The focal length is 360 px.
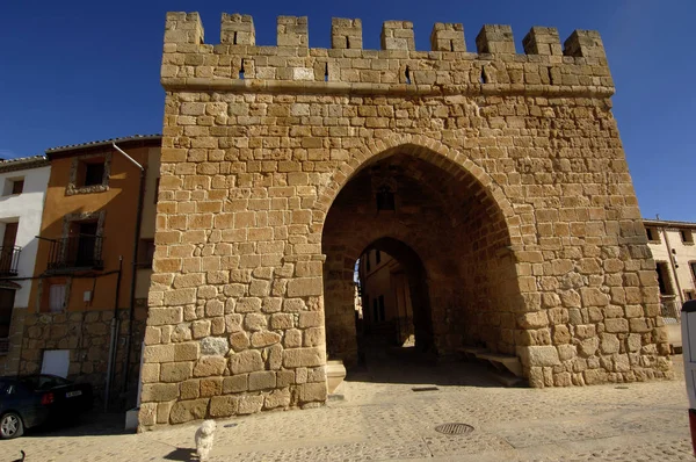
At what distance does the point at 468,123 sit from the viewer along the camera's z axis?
6012 millimetres

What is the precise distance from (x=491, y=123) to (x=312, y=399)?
16.9ft

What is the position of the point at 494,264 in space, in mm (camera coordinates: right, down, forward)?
(2558, 576, 6238)

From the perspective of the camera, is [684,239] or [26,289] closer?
[26,289]

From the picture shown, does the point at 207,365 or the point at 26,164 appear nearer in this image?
the point at 207,365

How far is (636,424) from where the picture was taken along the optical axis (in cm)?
360

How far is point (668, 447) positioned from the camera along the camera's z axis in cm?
304

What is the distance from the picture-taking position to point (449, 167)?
6.01 meters

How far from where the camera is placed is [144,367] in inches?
178

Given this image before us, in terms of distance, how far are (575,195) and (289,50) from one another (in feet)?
17.3

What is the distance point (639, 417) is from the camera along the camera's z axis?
12.4 feet

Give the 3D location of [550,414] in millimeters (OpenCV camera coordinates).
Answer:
(2258, 2051, 3992)

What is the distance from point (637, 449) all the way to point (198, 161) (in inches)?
236

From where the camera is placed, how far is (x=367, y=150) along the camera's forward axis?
18.6ft

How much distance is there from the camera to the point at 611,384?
5.18m

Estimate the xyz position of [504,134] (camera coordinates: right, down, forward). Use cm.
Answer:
(264, -164, 605)

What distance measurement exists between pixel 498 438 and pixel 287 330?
107 inches

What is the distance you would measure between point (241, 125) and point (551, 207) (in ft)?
16.7

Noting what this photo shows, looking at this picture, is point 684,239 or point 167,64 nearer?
point 167,64

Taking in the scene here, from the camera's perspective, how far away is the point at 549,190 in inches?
230

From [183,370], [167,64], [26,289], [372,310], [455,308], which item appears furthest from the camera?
[372,310]

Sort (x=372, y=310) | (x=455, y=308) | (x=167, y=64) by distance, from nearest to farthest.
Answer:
(x=167, y=64) < (x=455, y=308) < (x=372, y=310)

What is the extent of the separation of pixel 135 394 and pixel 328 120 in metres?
7.78
